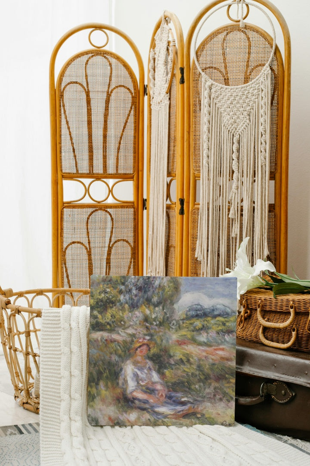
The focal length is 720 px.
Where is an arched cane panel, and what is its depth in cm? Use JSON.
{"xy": [97, 163], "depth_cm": 323.4}
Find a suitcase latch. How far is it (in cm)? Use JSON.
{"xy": [277, 391], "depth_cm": 224.0}
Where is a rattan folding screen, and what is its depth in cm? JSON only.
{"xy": [120, 146], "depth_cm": 325.7}
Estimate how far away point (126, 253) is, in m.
3.31
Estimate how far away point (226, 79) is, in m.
2.85
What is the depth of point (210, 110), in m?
2.83
